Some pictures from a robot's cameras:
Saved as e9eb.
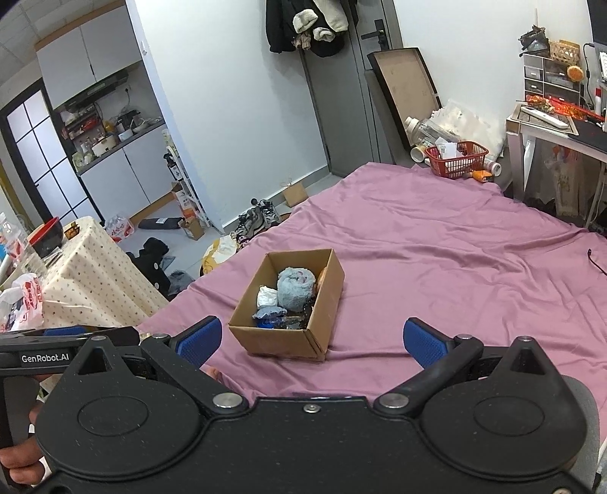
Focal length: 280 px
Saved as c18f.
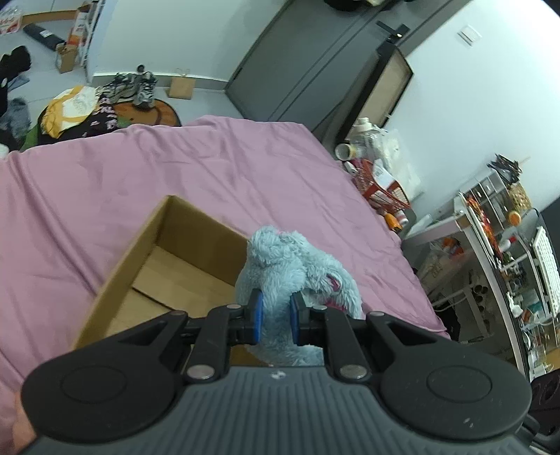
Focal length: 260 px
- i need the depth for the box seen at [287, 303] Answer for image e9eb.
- The distance from the camera to the box seen at [287, 303] is 52 centimetres.
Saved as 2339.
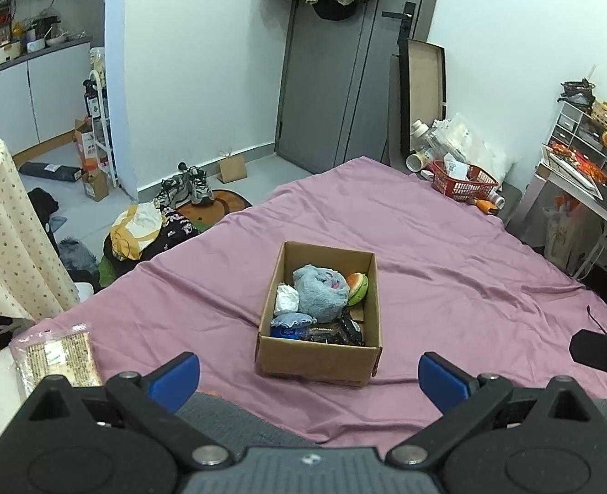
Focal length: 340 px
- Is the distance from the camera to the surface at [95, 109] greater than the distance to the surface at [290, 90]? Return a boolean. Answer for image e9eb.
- true
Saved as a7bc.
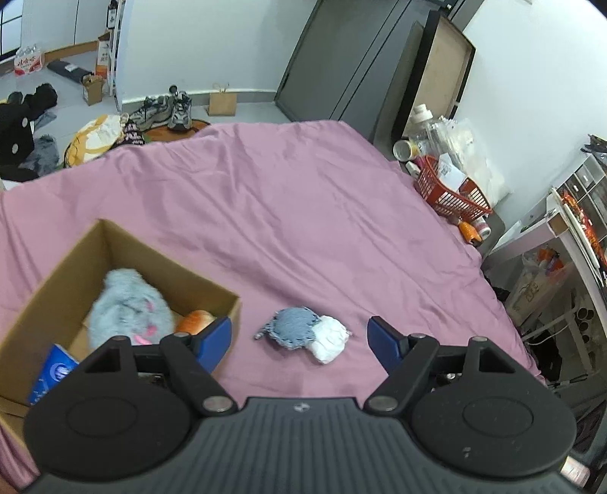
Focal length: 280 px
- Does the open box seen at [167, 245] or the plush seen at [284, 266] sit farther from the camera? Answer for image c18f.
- Of the open box seen at [167, 245] and the plush seen at [284, 266], the one with the larger depth is the open box.
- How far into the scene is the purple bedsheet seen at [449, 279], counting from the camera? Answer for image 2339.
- The camera is separated from the purple bedsheet seen at [449, 279] by 63 centimetres.
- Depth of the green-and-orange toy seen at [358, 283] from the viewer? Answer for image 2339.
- The camera's distance to the green-and-orange toy seen at [358, 283] comes out to 53 centimetres.
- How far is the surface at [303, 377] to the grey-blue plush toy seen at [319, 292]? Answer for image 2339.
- distance from the surface at [303, 377] to the grey-blue plush toy seen at [319, 292] is roughly 12 centimetres
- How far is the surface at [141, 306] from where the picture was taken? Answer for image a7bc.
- From the look of it, the surface at [141, 306] is 20 centimetres from the camera.
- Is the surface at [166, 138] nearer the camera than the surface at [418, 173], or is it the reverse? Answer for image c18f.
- Between the surface at [166, 138] and the surface at [418, 173], the one more in the foreground is the surface at [166, 138].
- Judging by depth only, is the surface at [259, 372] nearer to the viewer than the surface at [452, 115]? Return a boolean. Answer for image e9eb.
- true
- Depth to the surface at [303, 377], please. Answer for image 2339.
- Looking through the camera, the surface at [303, 377] is about 44 centimetres away.
